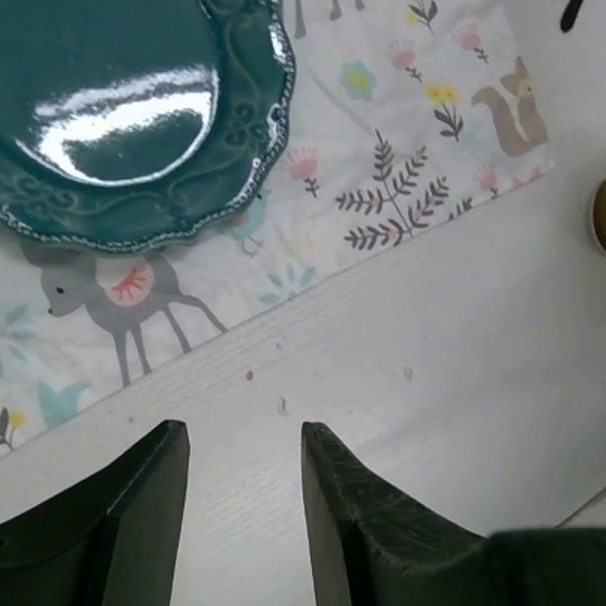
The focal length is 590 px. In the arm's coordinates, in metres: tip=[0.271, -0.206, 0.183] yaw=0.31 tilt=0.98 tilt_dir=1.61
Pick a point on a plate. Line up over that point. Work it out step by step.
Plate: at (107, 126)
Spot straight below the gripper: (132, 409)
Offset right in the picture: about -0.015 m
Offset up in the picture: about 0.143 m
Picture right, in the arm's axes = (cos(yaw), sin(yaw)) = (cos(0.31), sin(0.31)) = (0.952, 0.305)
Picture up, in the arm's axes = (-sin(yaw), cos(yaw)) = (-0.305, 0.952)
Move = offset right * picture right + offset up * picture up = -0.015 * (0.952, 0.305) + 0.143 * (-0.305, 0.952) = (-0.058, 0.132) m
Target = tip + move = (0.271, -0.206) + (-0.058, 0.132) = (0.213, -0.074) m
Distance to move = sqrt((-0.058)^2 + 0.132^2) = 0.144 m
Already lined up (within 0.02 m)? 0.144 >= 0.02, so no
